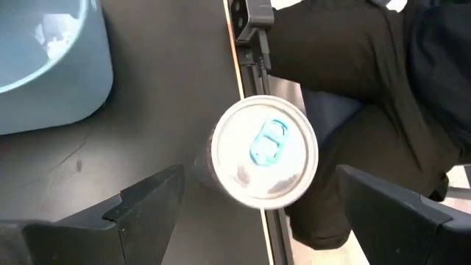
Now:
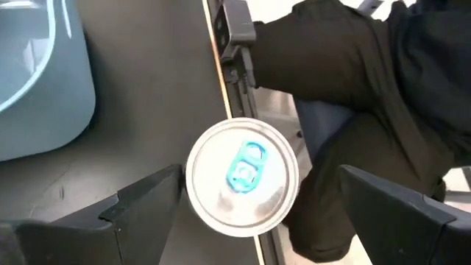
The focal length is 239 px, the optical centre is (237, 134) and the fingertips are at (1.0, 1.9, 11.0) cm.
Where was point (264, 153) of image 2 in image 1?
[286, 131]
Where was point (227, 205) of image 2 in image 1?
[247, 178]
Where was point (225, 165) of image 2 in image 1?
[249, 139]
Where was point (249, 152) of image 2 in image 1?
[272, 128]
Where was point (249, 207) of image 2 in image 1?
[269, 181]
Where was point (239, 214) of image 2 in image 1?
[258, 187]
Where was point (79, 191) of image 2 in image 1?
[94, 165]
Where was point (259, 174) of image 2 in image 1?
[280, 150]
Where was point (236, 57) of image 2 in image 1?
[252, 40]
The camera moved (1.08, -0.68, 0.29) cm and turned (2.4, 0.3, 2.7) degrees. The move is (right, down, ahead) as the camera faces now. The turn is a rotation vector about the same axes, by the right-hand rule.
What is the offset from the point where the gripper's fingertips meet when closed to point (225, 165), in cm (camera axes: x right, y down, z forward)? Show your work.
Same point in image 1: (249, 139)
Lens distortion: small
Corrected for the turn = (249, 139) rotated by (-2.4, -0.3, -2.7) degrees = (248, 148)
Shift in x = 248 − 225 = 23 px
Pixels from centre = 248 − 237 = 11 px
Depth = (focal length × move right − pixels from centre × move ahead) / shift = (239 × 1.08 − 11 × 0.29) / 23 = (258.12 − 3.19) / 23 = 254.93 / 23 = 11.1 cm
Right of the camera = (x − centre x) × depth / focal length = (225 − 237) × 11.1 / 239 = -0.6 cm
Down from the camera = (y − centre y) × depth / focal length = (165 − 134) × 11.1 / 239 = 1.4 cm
Offset = (right, down, depth) − fingertips = (-0.6, 1.4, 11.1) − (1.0, 1.9, 11.0) = (-1.6, -0.5, 0.1) cm
Would closing now pinch that exact spot? yes
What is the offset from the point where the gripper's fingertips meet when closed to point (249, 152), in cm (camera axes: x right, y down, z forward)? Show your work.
Same point in image 1: (272, 128)
Lens distortion: small
Corrected for the turn = (272, 128) rotated by (-2.4, -0.3, -2.7) degrees = (271, 136)
Shift in x = 271 − 249 = 22 px
Pixels from centre = 271 − 237 = 34 px
Depth = (focal length × move right − pixels from centre × move ahead) / shift = (239 × 1.08 − 34 × 0.29) / 22 = (258.12 − 9.86) / 22 = 248.26 / 22 = 11.3 cm
Right of the camera = (x − centre x) × depth / focal length = (249 − 237) × 11.3 / 239 = 0.6 cm
Down from the camera = (y − centre y) × depth / focal length = (152 − 134) × 11.3 / 239 = 0.9 cm
Offset = (right, down, depth) − fingertips = (0.6, 0.9, 11.3) − (1.0, 1.9, 11.0) = (-0.4, -1.0, 0.3) cm
Would closing now pinch that exact spot? maybe
